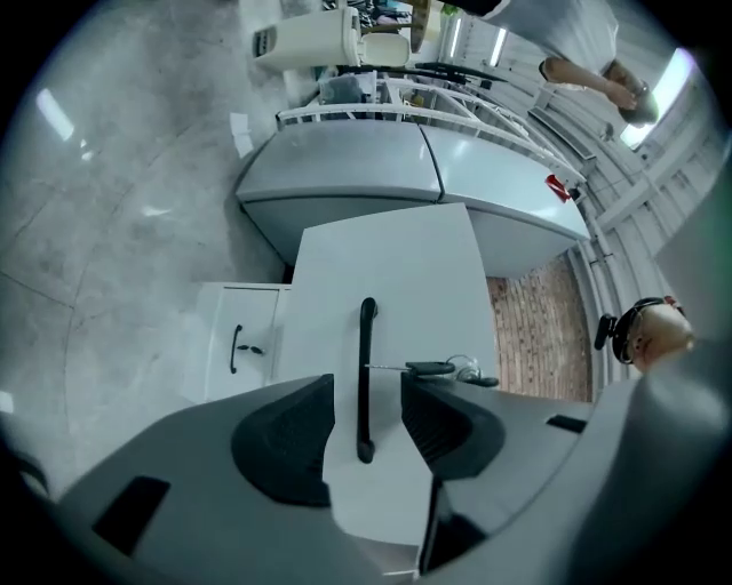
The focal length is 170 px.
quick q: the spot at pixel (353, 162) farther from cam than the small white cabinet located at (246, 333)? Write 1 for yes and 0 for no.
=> 1
